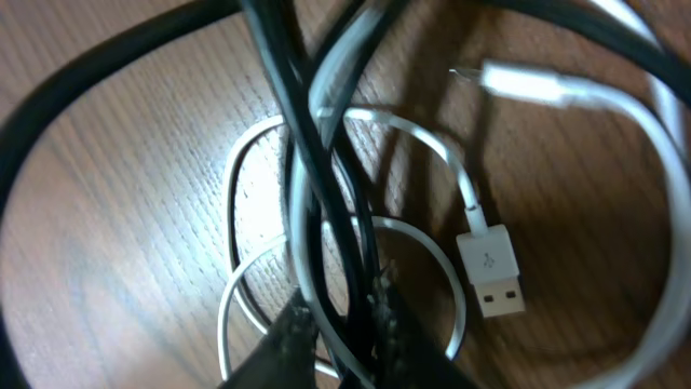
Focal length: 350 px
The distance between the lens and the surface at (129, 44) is 12.6 cm.
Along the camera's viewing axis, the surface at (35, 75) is 15.1 cm out.
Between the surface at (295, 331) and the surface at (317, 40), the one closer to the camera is the surface at (295, 331).
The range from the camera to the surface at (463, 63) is 9.2 cm.
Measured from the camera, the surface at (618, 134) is 8.5 cm away.
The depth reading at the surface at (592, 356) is 9.9 cm.
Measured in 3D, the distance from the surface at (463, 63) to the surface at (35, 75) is 17.6 cm.
